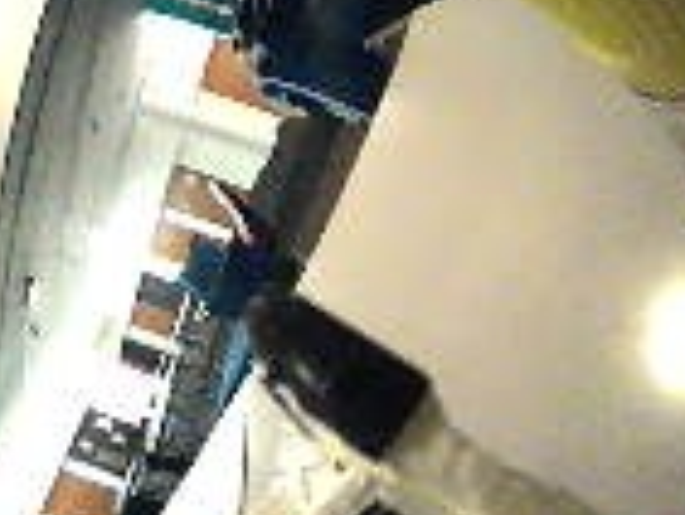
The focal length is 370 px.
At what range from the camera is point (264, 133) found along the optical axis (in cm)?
657.8

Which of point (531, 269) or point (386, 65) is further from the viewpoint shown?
point (386, 65)

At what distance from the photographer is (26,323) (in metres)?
3.85

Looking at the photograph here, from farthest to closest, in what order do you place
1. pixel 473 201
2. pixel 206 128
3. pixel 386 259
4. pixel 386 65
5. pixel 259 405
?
1. pixel 206 128
2. pixel 386 65
3. pixel 259 405
4. pixel 386 259
5. pixel 473 201

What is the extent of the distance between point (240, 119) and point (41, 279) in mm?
4518

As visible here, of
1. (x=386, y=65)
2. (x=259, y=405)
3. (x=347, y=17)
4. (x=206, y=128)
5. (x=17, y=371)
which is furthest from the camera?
(x=206, y=128)

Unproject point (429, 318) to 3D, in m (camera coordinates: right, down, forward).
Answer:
(0.084, 0.057, 0.361)

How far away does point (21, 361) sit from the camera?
3947 millimetres

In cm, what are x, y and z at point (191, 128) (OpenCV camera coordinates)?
(-271.1, -244.9, 624.0)

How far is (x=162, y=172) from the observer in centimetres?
630.4

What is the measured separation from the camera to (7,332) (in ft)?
11.17

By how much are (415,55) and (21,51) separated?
3.94m

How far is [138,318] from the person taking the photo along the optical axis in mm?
7108

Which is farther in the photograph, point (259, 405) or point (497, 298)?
point (259, 405)

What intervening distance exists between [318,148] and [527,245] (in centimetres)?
456.1

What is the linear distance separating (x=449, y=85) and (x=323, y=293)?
1.225 ft

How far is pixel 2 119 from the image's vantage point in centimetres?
240.3

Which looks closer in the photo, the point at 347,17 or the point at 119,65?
the point at 347,17

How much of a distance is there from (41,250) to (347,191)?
5.01 meters

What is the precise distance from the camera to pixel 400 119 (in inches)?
22.01

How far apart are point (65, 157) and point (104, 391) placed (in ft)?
17.48

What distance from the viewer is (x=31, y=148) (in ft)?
9.65

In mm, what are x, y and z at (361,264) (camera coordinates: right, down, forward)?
(28, 10, 538)
